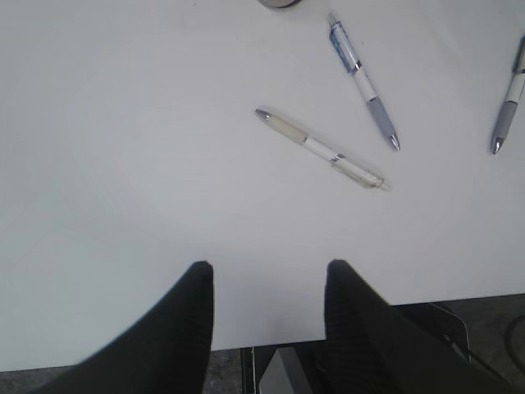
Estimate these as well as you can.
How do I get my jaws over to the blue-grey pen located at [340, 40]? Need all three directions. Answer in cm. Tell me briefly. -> It's 7.0 centimetres to the right, 6.1 centimetres up and 31.3 centimetres forward.
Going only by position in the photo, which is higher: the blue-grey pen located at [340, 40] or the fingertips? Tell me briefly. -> The blue-grey pen located at [340, 40] is higher in the photo.
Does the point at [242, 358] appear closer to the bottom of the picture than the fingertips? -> Yes.
